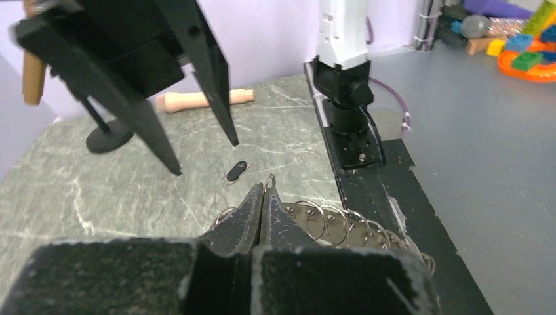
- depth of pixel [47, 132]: 73.3 cm.
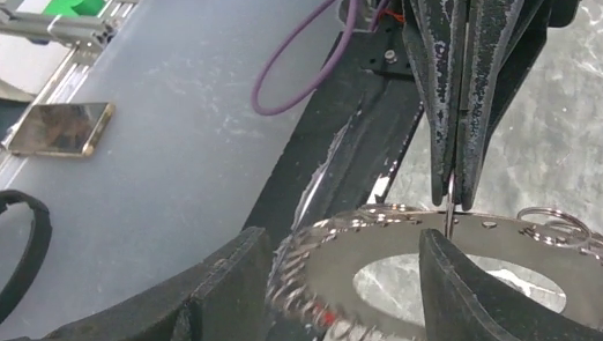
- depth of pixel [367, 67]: 49.6 cm.
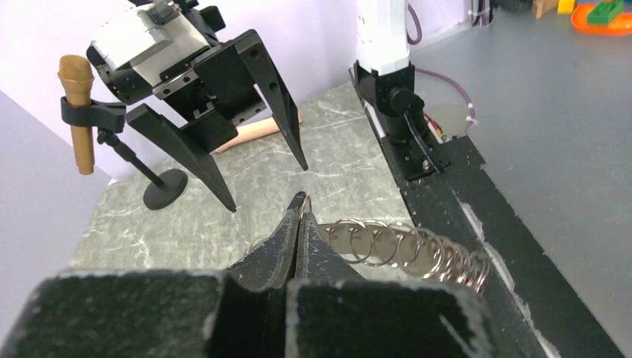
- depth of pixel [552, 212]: 38.0 cm.
